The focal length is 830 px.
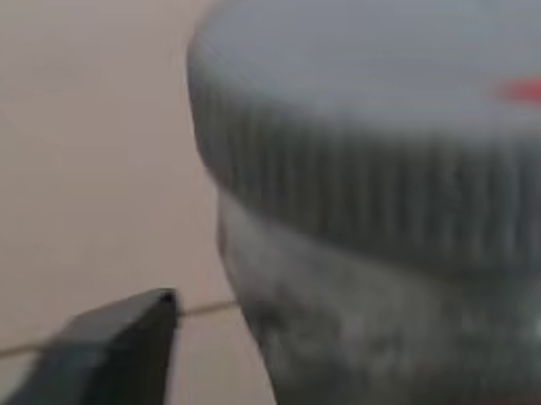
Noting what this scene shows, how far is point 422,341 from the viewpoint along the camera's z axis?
0.182 ft

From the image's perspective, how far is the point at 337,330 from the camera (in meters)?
0.056

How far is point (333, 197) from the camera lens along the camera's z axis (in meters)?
0.053

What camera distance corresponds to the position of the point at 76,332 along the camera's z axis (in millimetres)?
80

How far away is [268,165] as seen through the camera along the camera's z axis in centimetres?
5.6

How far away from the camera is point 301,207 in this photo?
0.055 metres

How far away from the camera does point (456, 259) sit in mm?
52

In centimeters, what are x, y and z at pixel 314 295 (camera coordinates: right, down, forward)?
(0.3, 0.6, 5.6)

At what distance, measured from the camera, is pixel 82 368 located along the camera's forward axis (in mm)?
73

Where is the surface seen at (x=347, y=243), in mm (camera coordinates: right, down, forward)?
(5, 3, 54)

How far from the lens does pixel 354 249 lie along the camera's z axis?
54 mm
